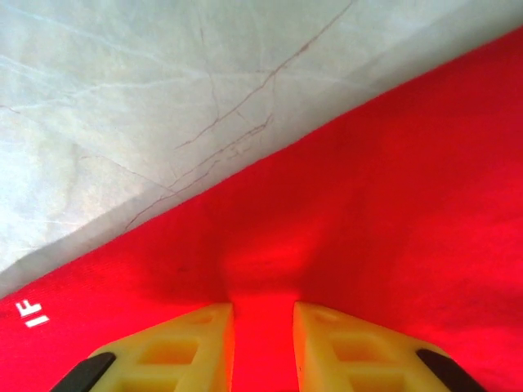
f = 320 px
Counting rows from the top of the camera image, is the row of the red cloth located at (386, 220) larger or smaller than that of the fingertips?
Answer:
Smaller
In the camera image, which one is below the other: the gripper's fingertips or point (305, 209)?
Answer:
The gripper's fingertips
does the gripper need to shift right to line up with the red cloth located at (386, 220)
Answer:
Yep
